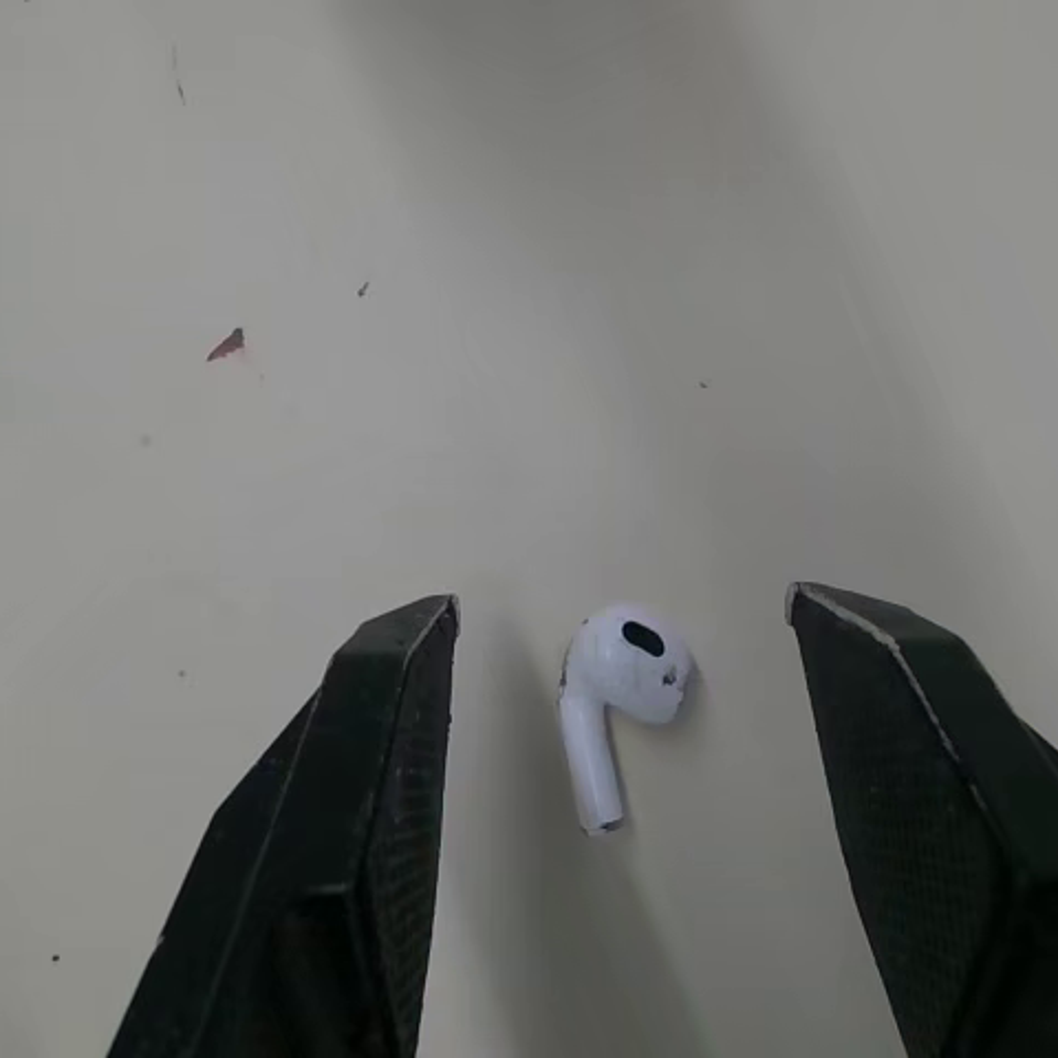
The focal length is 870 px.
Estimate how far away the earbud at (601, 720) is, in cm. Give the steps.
Real span ~ 2.3 cm
Edge pixels: (572, 778), (654, 617)
Span in pixels = sqrt((654 - 572)**2 + (778 - 617)**2) = 181 px
Depth = focal length * real span / span in pixels = 870 * 2.3 / 181 = 11.1 cm
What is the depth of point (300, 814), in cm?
6.4
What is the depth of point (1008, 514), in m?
0.122
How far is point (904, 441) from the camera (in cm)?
12.5
